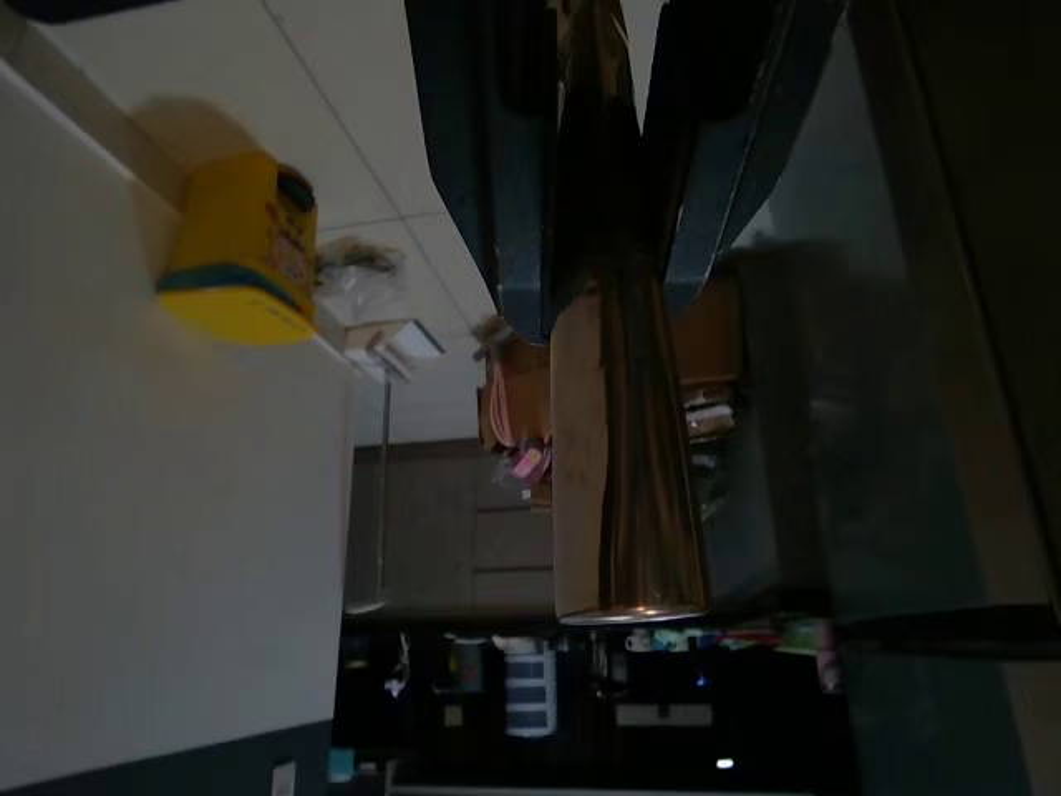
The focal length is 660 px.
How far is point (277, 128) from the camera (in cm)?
94.5
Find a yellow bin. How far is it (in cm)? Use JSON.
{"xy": [237, 281], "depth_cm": 90.8}
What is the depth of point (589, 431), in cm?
7.1
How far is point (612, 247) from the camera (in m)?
0.076
